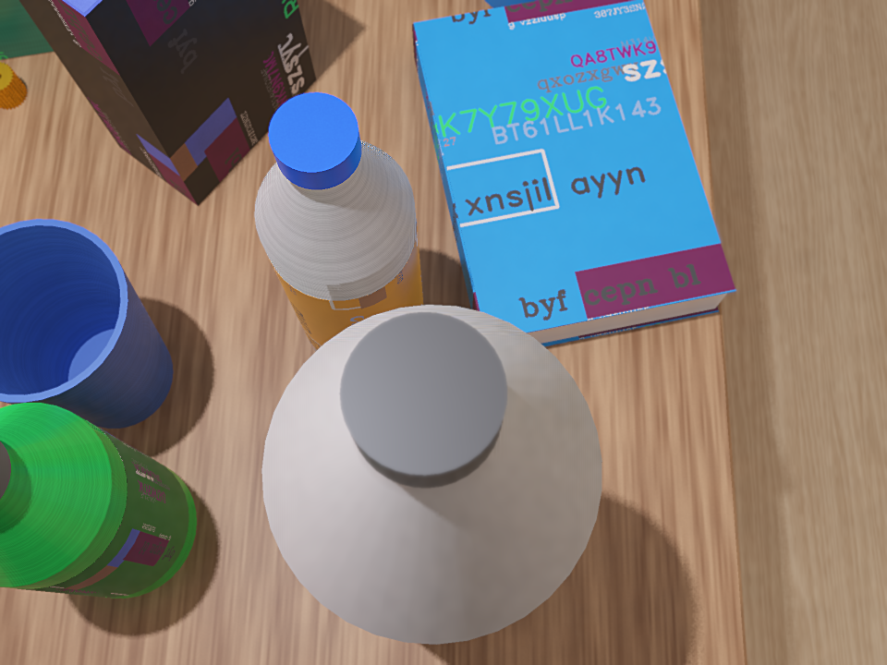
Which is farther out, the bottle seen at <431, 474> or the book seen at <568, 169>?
the book

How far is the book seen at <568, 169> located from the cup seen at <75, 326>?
0.266 metres

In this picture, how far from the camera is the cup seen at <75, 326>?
0.477 metres

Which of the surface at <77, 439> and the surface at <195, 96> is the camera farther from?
the surface at <195, 96>

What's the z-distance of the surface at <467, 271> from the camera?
0.477 metres

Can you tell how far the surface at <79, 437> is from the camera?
0.349 metres

